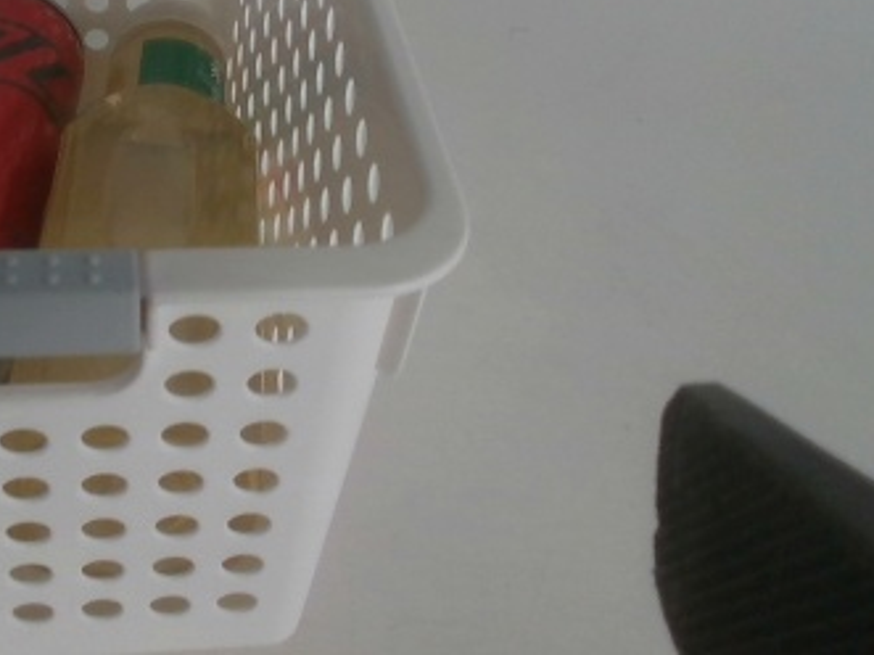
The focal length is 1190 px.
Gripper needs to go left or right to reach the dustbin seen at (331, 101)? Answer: right
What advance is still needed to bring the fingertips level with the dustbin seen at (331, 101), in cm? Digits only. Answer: 16.1
